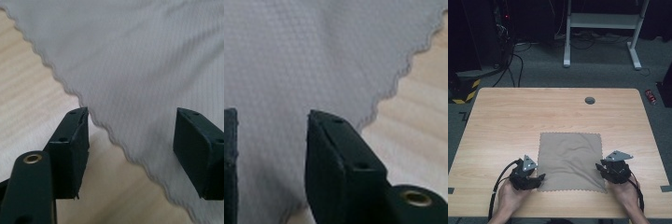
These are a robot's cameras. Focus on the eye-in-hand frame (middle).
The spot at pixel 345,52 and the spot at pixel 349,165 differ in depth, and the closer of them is the spot at pixel 349,165.
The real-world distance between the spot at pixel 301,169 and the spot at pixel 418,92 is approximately 5.7 cm.
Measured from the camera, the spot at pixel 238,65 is 13.7 cm away.
